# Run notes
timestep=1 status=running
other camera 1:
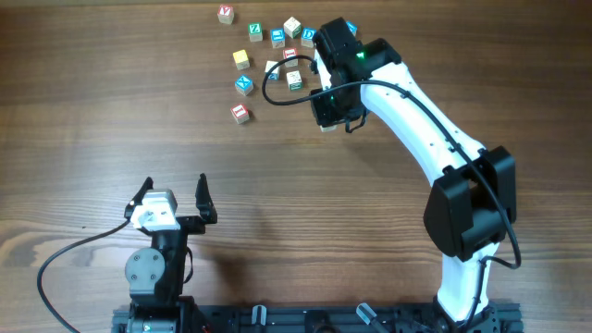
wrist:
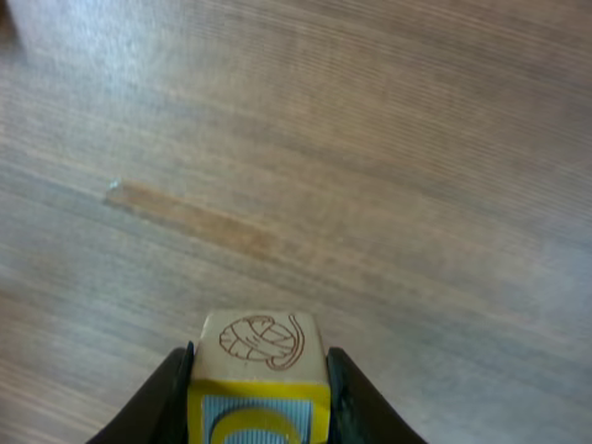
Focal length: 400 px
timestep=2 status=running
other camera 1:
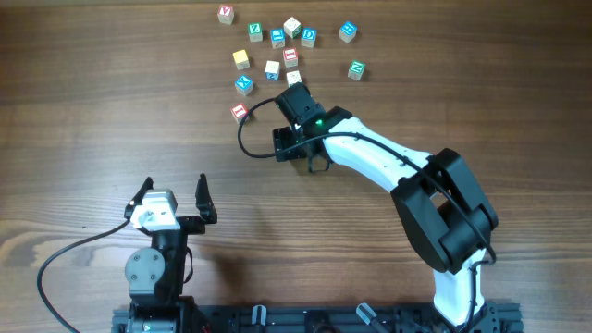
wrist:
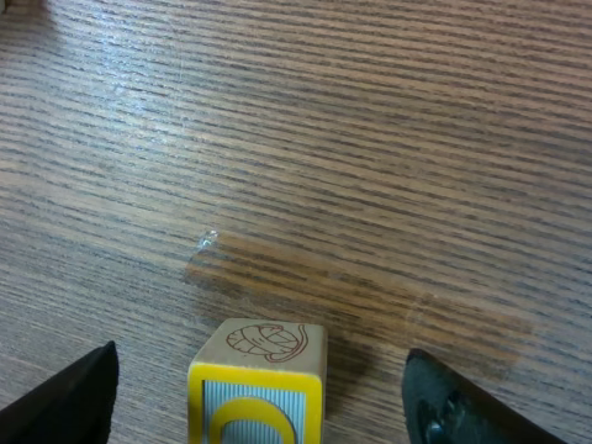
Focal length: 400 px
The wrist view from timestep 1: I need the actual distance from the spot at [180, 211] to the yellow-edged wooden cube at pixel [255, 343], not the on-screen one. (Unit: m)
Around 0.123 m.

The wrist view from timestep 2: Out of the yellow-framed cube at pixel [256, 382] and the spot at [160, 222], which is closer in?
The yellow-framed cube at pixel [256, 382].

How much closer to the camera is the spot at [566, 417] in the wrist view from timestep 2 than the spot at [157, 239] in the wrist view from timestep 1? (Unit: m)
0.097 m.

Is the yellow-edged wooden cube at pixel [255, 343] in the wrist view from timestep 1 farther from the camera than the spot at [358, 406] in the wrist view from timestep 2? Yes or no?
No.

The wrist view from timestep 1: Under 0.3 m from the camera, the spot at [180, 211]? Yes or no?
Yes.

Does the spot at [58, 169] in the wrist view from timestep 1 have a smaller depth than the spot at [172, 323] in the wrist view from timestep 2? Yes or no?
No.

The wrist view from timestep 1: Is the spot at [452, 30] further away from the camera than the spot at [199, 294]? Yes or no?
No.

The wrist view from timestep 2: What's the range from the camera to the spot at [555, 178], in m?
Around 0.102 m.

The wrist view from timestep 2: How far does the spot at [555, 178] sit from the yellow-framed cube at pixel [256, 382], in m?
Around 0.085 m.

